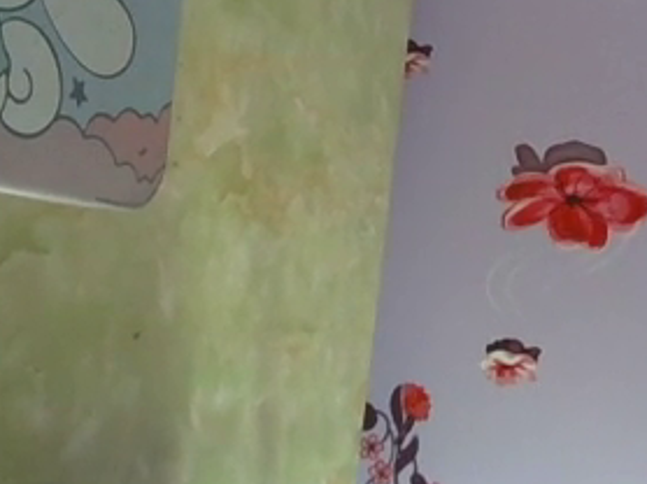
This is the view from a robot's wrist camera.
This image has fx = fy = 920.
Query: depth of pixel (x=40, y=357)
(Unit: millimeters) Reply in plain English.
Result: The distance from the camera to pixel (x=40, y=357) is 303 millimeters.
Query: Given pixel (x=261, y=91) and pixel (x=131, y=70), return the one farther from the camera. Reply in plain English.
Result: Between pixel (x=261, y=91) and pixel (x=131, y=70), the more distant from the lens is pixel (x=261, y=91).
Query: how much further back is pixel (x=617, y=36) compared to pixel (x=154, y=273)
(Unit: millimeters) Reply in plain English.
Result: Measured from the camera, pixel (x=617, y=36) sits behind pixel (x=154, y=273) by 370 millimeters.
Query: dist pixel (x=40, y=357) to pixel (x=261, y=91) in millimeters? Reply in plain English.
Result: The distance from pixel (x=40, y=357) to pixel (x=261, y=91) is 201 millimeters.
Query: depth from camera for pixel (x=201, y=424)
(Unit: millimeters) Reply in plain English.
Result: In this image, the depth of pixel (x=201, y=424) is roughly 421 millimeters.
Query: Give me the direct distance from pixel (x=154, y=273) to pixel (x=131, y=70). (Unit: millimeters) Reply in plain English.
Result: Taking depth into account, pixel (x=154, y=273) and pixel (x=131, y=70) are 177 millimeters apart.
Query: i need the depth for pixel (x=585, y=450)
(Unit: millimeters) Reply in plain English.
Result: Along the camera's viewing axis, pixel (x=585, y=450) is 699 millimeters out.
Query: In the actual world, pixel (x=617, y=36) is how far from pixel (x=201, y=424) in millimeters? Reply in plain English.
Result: Measured in 3D, the distance from pixel (x=617, y=36) to pixel (x=201, y=424) is 505 millimeters.
